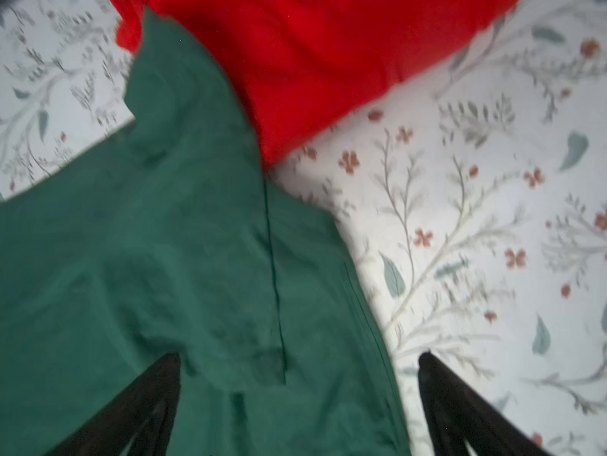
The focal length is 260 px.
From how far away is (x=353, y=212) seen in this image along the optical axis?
20.7 cm

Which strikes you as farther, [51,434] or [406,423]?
[51,434]

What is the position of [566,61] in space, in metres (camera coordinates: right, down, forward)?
(0.182, -0.107, 0.177)

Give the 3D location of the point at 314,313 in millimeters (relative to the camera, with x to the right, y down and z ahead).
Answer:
(8, 65, 210)

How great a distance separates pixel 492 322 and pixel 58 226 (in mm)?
401

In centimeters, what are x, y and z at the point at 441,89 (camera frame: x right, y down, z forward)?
(10.4, -9.8, 19.3)

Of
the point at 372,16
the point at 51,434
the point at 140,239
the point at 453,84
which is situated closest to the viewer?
the point at 372,16

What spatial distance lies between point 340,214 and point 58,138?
0.30 meters

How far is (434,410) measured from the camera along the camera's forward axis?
0.09 m

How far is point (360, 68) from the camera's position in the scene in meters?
0.17

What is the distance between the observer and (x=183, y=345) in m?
0.22

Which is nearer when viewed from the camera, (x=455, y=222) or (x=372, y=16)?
(x=372, y=16)

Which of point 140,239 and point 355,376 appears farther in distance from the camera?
point 140,239

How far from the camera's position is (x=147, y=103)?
0.19 m

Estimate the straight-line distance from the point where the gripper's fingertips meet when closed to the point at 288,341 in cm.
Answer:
12.6

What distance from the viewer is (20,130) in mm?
274

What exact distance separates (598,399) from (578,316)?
2.05 inches

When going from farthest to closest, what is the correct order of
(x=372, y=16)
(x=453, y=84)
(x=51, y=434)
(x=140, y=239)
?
(x=51, y=434) > (x=140, y=239) > (x=453, y=84) > (x=372, y=16)

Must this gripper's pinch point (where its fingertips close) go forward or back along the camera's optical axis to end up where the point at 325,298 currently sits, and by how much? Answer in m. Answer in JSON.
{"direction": "forward", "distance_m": 0.111}

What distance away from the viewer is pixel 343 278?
197 millimetres

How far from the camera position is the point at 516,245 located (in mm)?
185

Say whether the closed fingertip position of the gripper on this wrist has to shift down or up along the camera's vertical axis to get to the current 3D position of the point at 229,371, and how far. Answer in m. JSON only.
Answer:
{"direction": "down", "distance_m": 0.063}

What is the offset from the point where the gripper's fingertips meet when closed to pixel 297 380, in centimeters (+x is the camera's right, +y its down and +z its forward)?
(-0.3, 6.9, 11.8)

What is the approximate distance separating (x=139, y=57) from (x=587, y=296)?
1.166 ft

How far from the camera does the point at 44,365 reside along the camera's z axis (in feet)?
0.86

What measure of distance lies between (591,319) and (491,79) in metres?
0.17

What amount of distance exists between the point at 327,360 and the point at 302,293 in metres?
0.05
